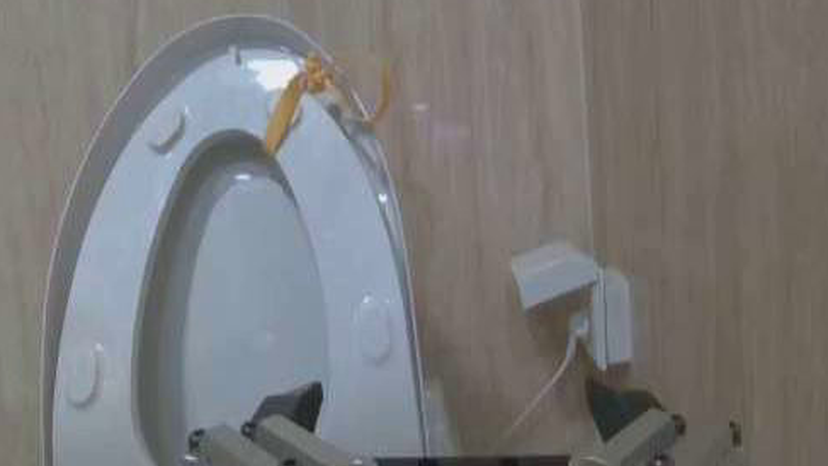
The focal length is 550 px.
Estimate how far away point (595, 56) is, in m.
0.87
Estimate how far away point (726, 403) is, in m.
0.58
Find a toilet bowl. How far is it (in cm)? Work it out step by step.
Pixel: (223, 276)
Edges: (44, 337), (409, 304)
Span in pixels = √((409 − 44)² + (337 − 304)²) = 366 px
Real span ≈ 38.2 cm
Distance = focal length × real span ÷ span in pixels = 550 × 38.2 ÷ 366 = 57.4 cm
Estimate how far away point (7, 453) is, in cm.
87.8
